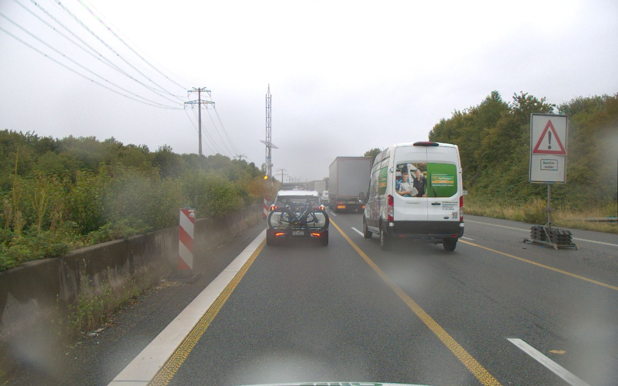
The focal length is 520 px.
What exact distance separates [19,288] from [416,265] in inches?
325

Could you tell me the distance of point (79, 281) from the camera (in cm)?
577

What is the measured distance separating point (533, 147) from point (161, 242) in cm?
1158

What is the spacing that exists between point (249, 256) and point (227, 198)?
9.84ft

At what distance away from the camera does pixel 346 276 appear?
372 inches

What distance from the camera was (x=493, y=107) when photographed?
190ft

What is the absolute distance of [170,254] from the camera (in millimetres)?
9178

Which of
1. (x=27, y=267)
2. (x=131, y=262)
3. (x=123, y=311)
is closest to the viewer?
(x=27, y=267)

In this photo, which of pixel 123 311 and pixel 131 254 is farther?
pixel 131 254

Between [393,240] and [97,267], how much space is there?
27.9 feet

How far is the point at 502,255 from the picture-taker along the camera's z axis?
1295cm

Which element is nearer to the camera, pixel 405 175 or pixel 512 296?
pixel 512 296

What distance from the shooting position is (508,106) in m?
58.5

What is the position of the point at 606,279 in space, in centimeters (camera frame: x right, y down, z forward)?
(532, 155, 946)

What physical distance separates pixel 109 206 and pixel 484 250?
1005cm

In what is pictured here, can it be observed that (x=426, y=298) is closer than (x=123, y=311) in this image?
No

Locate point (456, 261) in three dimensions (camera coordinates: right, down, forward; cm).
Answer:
(323, 156, 1180)

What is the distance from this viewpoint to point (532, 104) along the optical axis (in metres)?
47.6

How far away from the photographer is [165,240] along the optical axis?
30.5 ft

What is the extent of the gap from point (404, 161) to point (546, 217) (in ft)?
55.5

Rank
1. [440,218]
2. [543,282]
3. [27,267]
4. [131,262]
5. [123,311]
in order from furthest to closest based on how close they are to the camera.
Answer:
1. [440,218]
2. [543,282]
3. [131,262]
4. [123,311]
5. [27,267]

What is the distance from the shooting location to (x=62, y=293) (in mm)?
5429

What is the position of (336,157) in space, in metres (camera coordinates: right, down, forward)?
(1.64, -2.18, 37.17)
